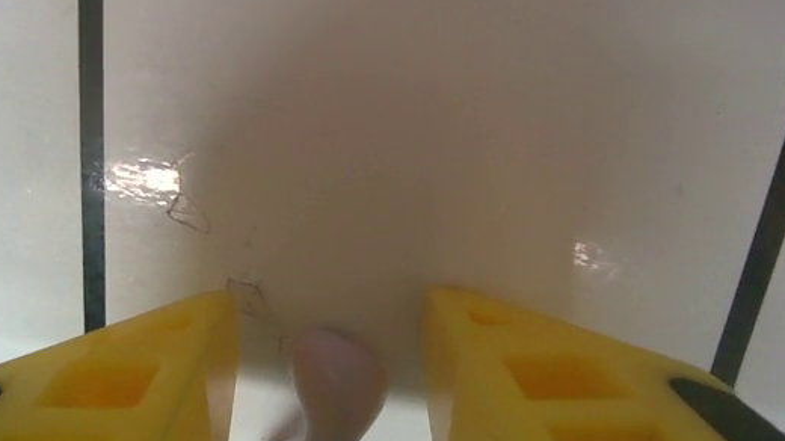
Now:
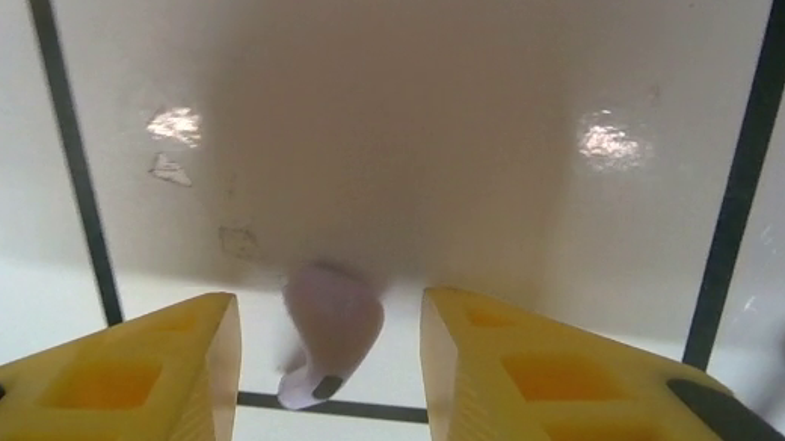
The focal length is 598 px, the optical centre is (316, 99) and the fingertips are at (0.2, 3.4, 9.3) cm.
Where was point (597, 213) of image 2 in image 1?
[607, 306]
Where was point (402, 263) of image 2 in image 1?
[412, 337]
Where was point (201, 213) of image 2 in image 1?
[212, 262]
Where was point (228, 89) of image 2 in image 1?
[262, 136]
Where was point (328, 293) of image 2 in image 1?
[332, 355]
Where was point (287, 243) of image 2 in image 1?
[296, 304]
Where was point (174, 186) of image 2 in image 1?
[189, 230]
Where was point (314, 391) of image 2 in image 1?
out of view
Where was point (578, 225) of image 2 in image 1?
[587, 316]
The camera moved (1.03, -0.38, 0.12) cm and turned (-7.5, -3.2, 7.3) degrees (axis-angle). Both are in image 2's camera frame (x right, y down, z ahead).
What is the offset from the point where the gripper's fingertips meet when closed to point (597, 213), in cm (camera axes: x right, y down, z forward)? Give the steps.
Match in image 1: (607, 306)
Lens distortion: small
With the camera's turn undone = (607, 306) rotated by (7.5, 3.2, -7.3) degrees = (658, 187)
Shift in x = 658 − 597 = 61 px
Pixels from centre = 658 − 316 = 342 px
Depth = (focal length × move right − pixels from centre × move ahead) ÷ shift = (598 × 1.03 − 342 × 0.12) ÷ 61 = (615.94 − 41.04) ÷ 61 = 574.9 ÷ 61 = 9.4 cm
Right of the camera = (x − centre x) × depth ÷ focal length = (597 − 316) × 9.4 ÷ 598 = 4.4 cm
Down from the camera = (y − centre y) × depth ÷ focal length = (213 − 99) × 9.4 ÷ 598 = 1.8 cm
Offset = (right, down, depth) − fingertips = (4.4, 1.8, 9.4) − (0.2, 3.4, 9.3) = (4.2, -1.6, 0.1) cm
Is that point where the fingertips would close? maybe
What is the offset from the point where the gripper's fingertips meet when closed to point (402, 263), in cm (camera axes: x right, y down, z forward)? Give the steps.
Match in image 1: (412, 337)
Lens distortion: small
With the camera's turn undone = (412, 337) rotated by (7.5, 3.2, -7.3) degrees = (466, 237)
Shift in x = 466 − 402 = 64 px
Pixels from centre = 466 − 316 = 150 px
Depth = (focal length × move right − pixels from centre × move ahead) ÷ shift = (598 × 1.03 − 150 × 0.12) ÷ 64 = (615.94 − 18) ÷ 64 = 597.94 ÷ 64 = 9.3 cm
Right of the camera = (x − centre x) × depth ÷ focal length = (402 − 316) × 9.3 ÷ 598 = 1.3 cm
Down from the camera = (y − centre y) × depth ÷ focal length = (263 − 99) × 9.3 ÷ 598 = 2.6 cm
Offset = (right, down, depth) − fingertips = (1.3, 2.6, 9.3) − (0.2, 3.4, 9.3) = (1.1, -0.8, 0.0) cm
Is that point where the fingertips would close? yes
